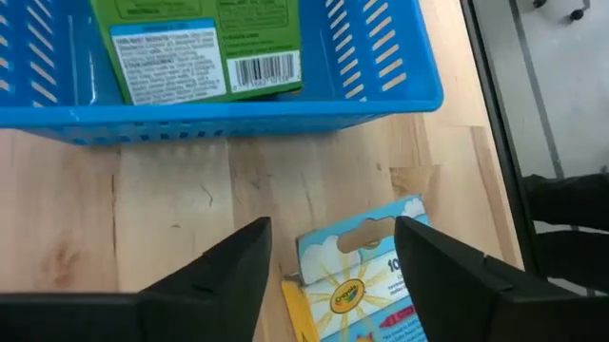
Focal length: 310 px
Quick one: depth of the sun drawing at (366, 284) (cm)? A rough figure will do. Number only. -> 12
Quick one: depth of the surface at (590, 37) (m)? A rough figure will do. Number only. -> 1.94
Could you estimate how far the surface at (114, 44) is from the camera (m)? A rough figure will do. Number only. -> 0.10
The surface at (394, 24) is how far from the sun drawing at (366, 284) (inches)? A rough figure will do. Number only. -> 4
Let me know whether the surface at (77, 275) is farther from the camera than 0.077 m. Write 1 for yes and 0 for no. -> 1
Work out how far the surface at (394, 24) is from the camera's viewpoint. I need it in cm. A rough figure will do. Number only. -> 13
